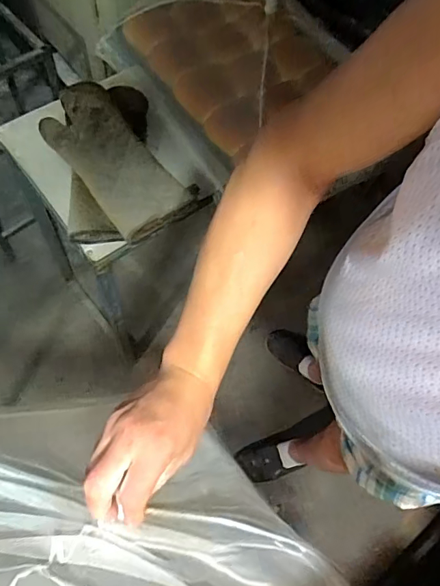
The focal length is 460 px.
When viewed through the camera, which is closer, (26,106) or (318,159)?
(318,159)

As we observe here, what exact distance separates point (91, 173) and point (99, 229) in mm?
120

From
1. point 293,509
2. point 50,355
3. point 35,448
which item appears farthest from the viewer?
point 50,355

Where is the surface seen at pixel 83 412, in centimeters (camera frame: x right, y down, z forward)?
(-21.3, 18.6, 71.4)

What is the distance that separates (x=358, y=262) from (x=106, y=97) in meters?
0.81

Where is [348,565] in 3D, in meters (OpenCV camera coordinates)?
(0.383, 0.813, 1.367)

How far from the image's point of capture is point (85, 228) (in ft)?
2.90

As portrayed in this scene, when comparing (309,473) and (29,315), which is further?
(29,315)

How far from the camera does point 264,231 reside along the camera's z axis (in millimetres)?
433

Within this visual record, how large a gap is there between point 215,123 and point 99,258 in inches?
16.24

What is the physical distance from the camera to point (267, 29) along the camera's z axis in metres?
1.05

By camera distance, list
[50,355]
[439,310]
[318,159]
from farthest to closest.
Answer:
[50,355]
[318,159]
[439,310]

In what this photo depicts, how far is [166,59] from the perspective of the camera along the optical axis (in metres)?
1.20

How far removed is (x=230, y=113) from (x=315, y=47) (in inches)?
13.05

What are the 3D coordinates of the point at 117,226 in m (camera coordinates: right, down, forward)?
(-0.198, -0.128, 0.883)

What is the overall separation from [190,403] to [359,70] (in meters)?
0.31

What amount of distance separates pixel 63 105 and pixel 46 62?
391mm

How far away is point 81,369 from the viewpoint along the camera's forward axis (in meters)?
1.52

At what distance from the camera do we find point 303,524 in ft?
4.66

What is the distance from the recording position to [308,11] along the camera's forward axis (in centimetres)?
113.5

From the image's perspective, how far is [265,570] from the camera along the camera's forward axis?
484mm

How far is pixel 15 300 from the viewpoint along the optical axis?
1.71 m

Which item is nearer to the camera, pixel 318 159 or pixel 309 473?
pixel 318 159
